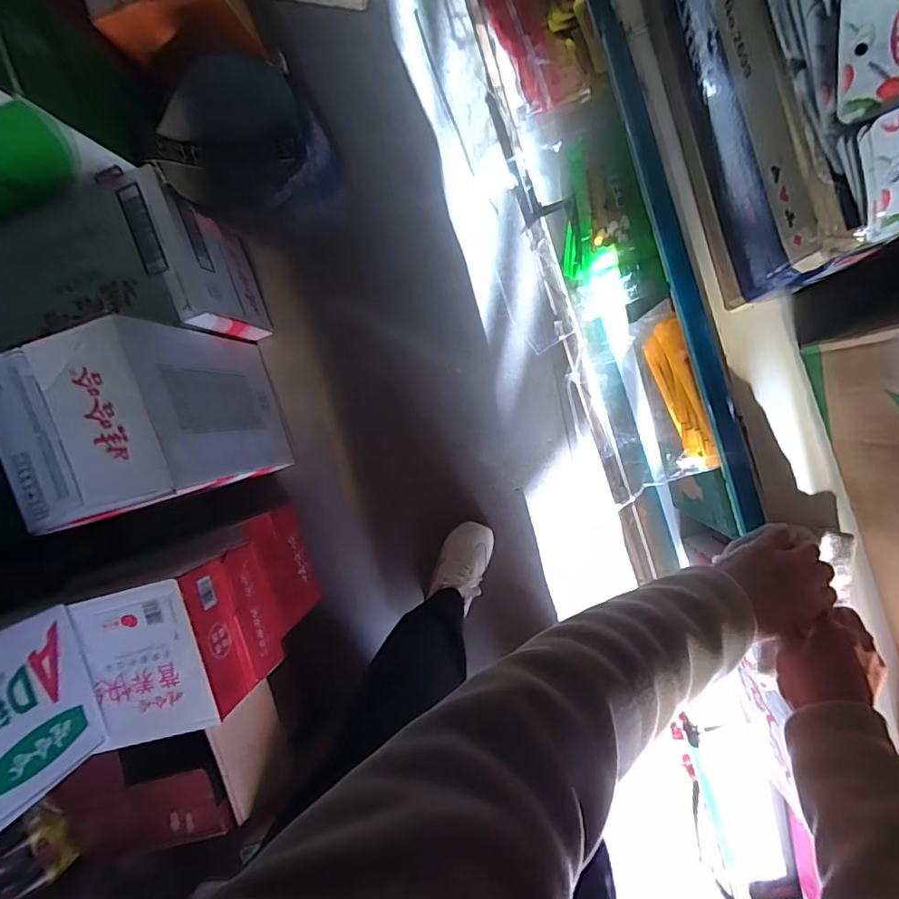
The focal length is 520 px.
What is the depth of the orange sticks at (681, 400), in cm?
59.3
